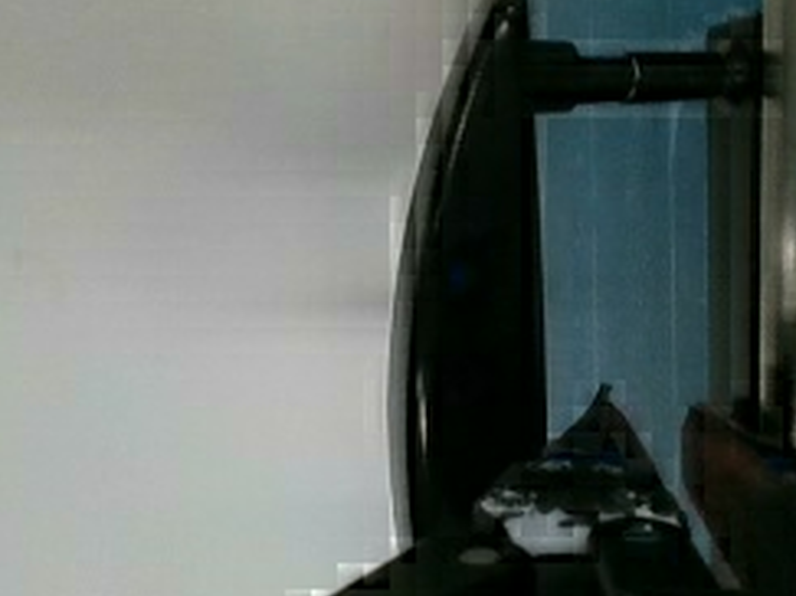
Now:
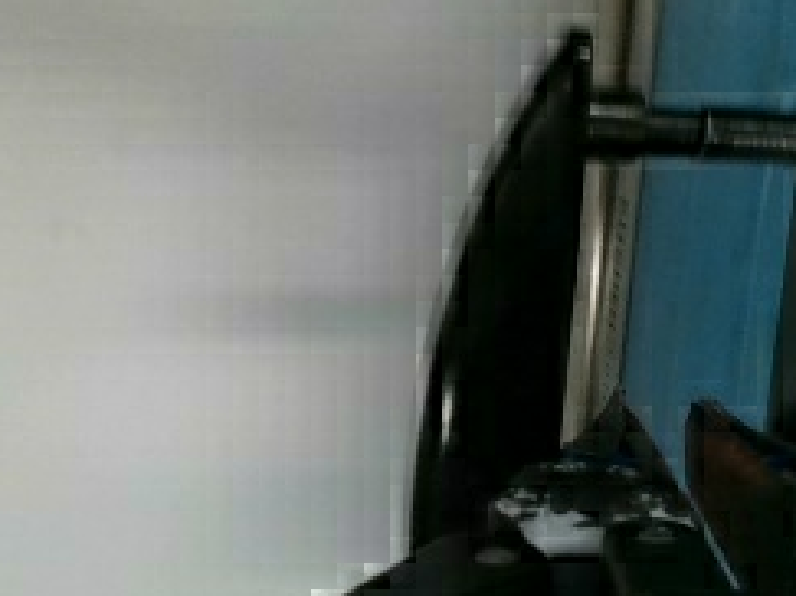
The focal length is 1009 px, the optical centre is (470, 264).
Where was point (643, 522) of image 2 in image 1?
on the gripper
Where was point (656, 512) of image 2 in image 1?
on the gripper
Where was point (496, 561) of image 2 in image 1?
on the gripper
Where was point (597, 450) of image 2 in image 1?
on the gripper
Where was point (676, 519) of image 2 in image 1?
on the gripper
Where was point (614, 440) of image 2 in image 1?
on the gripper
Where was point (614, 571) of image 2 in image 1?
on the gripper
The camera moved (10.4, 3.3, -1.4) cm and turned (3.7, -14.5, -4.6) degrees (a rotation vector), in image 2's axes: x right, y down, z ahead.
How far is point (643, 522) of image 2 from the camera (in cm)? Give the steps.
Same point in image 1: it moves with the camera, so can't triangulate
Depth ~ 11.8 cm
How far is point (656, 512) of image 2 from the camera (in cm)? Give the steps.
Same point in image 1: it moves with the camera, so can't triangulate
Depth ~ 11.9 cm
